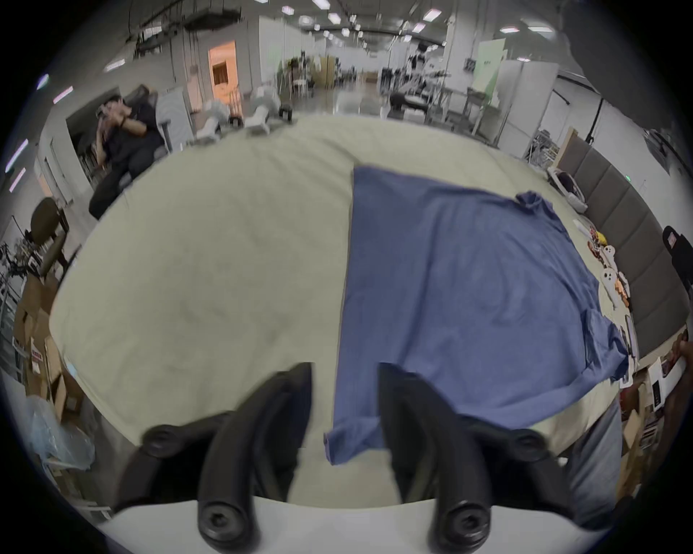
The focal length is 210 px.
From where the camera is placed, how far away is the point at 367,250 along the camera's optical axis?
0.247 metres

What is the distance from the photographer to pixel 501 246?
276 millimetres

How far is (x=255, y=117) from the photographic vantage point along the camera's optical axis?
0.502 m

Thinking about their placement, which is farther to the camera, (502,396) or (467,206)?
(467,206)

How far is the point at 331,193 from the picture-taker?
12.33 inches

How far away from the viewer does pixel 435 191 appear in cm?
34.4

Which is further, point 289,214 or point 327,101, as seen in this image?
point 327,101

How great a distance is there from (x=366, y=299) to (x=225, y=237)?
208 millimetres

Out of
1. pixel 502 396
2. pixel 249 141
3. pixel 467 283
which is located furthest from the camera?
pixel 249 141

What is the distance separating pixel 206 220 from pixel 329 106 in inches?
160.79

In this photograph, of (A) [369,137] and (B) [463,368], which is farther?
(A) [369,137]

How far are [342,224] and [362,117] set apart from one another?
72.1 centimetres

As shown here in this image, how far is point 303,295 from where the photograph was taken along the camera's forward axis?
0.209m

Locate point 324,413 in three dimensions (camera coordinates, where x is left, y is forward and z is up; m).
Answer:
(0.018, 0.147, -0.114)

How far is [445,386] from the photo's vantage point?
0.548ft

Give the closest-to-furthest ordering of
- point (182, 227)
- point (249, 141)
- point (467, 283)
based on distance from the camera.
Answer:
point (467, 283)
point (182, 227)
point (249, 141)

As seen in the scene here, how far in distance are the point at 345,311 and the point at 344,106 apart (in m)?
4.251

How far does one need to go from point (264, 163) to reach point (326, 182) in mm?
174

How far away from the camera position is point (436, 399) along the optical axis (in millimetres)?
67

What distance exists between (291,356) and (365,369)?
2.65 inches

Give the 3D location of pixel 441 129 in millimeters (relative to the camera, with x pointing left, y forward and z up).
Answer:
(-1524, 2502, 2400)

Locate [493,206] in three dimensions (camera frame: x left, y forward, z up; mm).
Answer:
(-313, 347, 154)

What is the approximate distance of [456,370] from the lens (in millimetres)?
175
